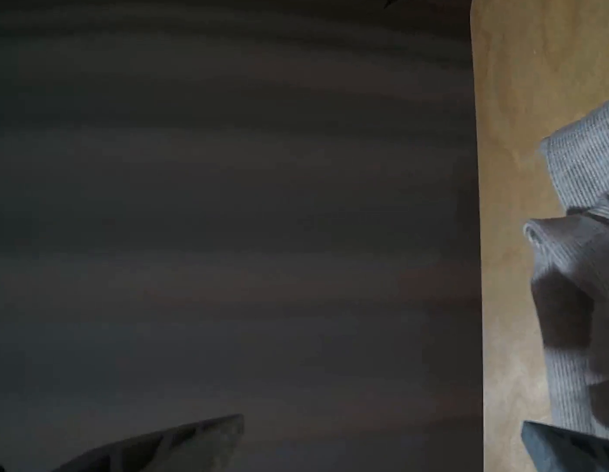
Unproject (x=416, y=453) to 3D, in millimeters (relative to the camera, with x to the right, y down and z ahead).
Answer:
(193, 387, 693)

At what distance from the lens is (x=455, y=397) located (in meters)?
0.721

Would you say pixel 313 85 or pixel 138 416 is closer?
pixel 138 416

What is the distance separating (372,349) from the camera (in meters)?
0.710

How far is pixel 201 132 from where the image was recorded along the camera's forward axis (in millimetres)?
739

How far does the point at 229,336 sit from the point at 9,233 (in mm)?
375

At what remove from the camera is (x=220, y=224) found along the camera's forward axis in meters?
0.712

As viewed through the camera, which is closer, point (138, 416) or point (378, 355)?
point (138, 416)

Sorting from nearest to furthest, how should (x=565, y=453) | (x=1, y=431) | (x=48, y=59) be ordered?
(x=565, y=453) < (x=1, y=431) < (x=48, y=59)

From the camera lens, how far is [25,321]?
2.109ft

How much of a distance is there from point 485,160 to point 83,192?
63.9 centimetres

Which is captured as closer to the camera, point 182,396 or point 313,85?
point 182,396

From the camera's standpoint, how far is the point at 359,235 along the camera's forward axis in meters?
0.742

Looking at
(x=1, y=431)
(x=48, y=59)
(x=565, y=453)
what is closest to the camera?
(x=565, y=453)

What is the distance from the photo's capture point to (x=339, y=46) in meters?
0.806

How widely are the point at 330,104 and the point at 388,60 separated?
0.153 m

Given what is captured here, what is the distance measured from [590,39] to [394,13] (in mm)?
767

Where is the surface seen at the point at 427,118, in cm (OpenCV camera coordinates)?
(22.8, -22.9, 80.9)

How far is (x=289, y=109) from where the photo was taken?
2.521 feet

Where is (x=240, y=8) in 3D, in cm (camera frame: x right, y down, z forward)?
(-11.9, -40.9, 79.3)

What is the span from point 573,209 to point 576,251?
34 mm

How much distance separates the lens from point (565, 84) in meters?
0.177

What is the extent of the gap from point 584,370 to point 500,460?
0.123 metres
